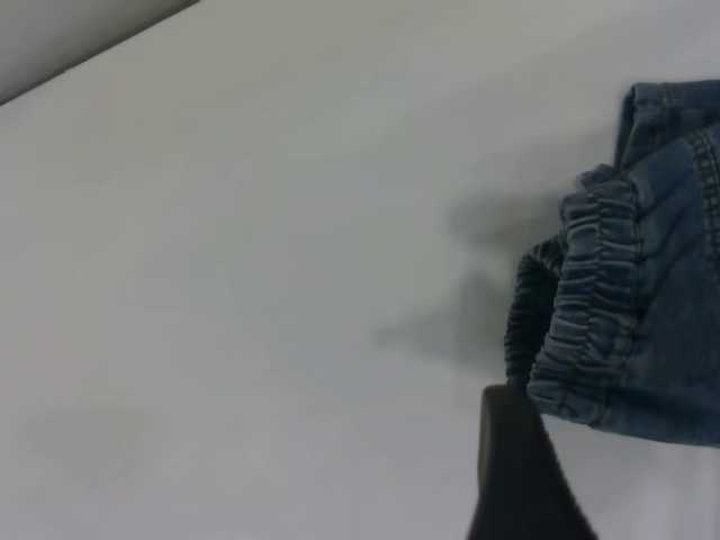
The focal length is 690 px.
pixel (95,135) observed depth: 47 cm
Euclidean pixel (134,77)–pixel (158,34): 3 cm
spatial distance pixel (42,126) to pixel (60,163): 3 cm
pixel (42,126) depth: 48 cm
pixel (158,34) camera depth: 46 cm
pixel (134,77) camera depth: 47 cm
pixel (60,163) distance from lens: 48 cm
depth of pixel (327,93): 43 cm
